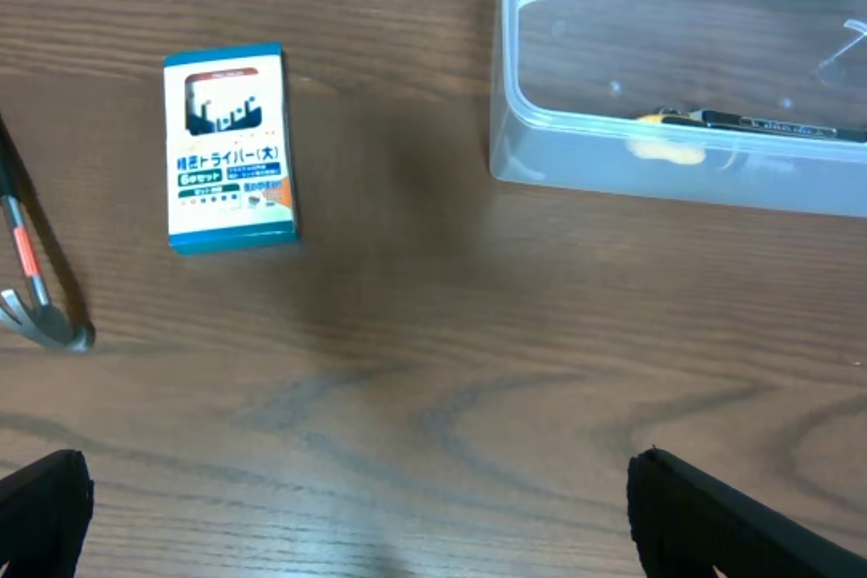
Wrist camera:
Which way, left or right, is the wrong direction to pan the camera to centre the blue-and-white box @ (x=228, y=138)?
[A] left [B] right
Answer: B
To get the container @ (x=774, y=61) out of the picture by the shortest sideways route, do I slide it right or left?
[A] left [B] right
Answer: B
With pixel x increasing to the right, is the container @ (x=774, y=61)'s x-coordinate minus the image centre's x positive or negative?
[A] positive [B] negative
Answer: A
